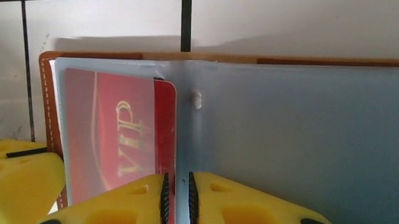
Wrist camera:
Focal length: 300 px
(1) Could you tell me how far to the left or right the red card at (116, 129) is from the fingers?
[A] left by 23 mm
[B] right by 23 mm
Solution: [A] left by 23 mm
(2) In your own frame, how far and which ways do you need to move to touch the sleeve at (294, 136)?
[A] right by 30 mm, down by 24 mm, back by 4 mm
[B] left by 30 mm, down by 24 mm, back by 4 mm
[C] left by 30 mm, up by 24 mm, back by 4 mm
[D] right by 30 mm, up by 24 mm, back by 4 mm
Solution: [D] right by 30 mm, up by 24 mm, back by 4 mm
(3) How far is the red card at (116, 129) from me, looking through this camera?
[A] 199 mm
[B] 60 mm
[C] 109 mm
Solution: [C] 109 mm
(4) The red card at (116, 129) relative to the end effector axis, up/down, as seen from the wrist camera? Give it in millimeters. Roughly is fine.
Solution: up by 7 mm
